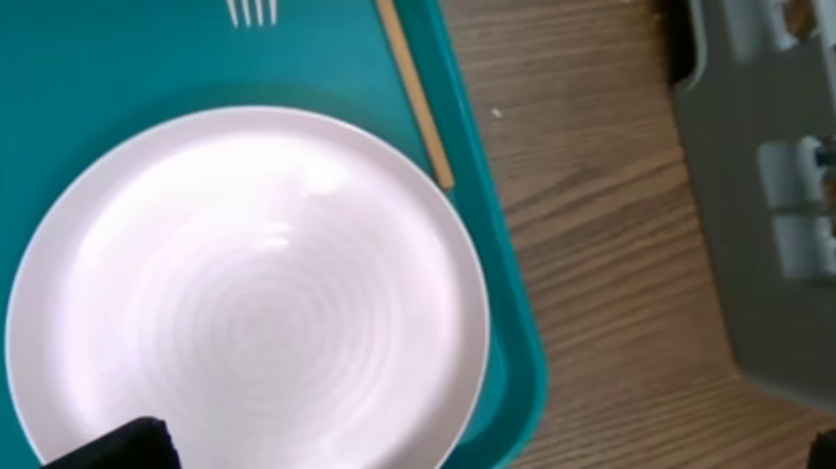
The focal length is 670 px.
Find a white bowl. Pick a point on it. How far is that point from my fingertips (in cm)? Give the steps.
Where the fingertips would meet: pixel (486, 456), depth ≈ 9.5 cm
White bowl: pixel (249, 292), depth ≈ 28.2 cm
Ahead = object depth − fingertip depth = 28.2 − 9.5 = 18.7 cm
Right of the fingertips ≈ -10.3 cm
Down from the fingertips ≈ -0.4 cm
Straight-line distance = √(ahead² + right² + down²) = √(18.7² + (-10.3)² + (-0.4)²) = 21.4 cm
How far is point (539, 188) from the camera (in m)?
0.317
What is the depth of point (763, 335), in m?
0.317
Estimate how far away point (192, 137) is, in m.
0.264
